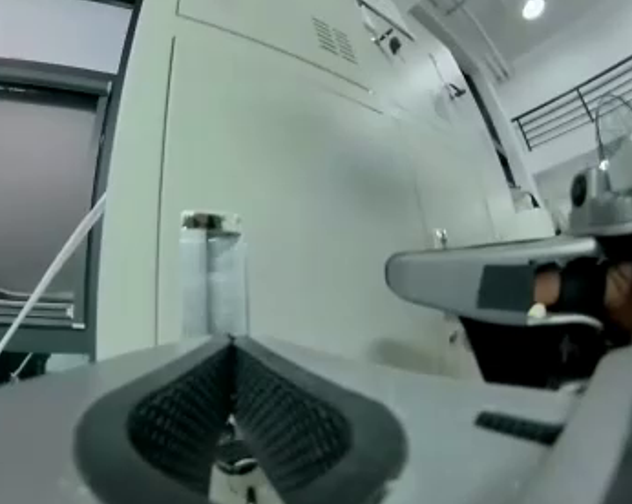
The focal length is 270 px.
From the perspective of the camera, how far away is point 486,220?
508mm

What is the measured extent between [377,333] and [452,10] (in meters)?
5.66

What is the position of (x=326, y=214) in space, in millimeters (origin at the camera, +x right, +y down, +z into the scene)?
(9, -30, 223)

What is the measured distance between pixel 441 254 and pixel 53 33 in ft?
4.84

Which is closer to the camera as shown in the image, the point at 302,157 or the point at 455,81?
the point at 302,157

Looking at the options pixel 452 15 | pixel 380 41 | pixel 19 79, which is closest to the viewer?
pixel 380 41

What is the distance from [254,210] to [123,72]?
0.96 meters

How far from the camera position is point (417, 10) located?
332.4cm

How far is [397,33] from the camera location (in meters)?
0.48

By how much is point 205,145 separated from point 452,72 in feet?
2.71

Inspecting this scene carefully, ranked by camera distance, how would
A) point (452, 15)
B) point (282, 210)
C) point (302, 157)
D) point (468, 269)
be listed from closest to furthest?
point (468, 269)
point (282, 210)
point (302, 157)
point (452, 15)

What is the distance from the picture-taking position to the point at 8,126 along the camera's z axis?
1.578 feet

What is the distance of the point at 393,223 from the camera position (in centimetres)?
28.6

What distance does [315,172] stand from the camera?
0.22m

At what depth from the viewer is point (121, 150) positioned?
123mm

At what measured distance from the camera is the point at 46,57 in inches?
22.10

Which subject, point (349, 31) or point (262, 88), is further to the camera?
point (349, 31)

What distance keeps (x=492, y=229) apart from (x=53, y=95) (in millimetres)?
1337

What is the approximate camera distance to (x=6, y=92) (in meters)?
0.45

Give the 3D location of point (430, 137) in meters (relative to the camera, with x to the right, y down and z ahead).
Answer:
(0.184, -0.168, 0.410)

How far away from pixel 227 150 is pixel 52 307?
0.79 m

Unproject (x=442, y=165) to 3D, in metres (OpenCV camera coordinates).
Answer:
(0.200, -0.125, 0.414)
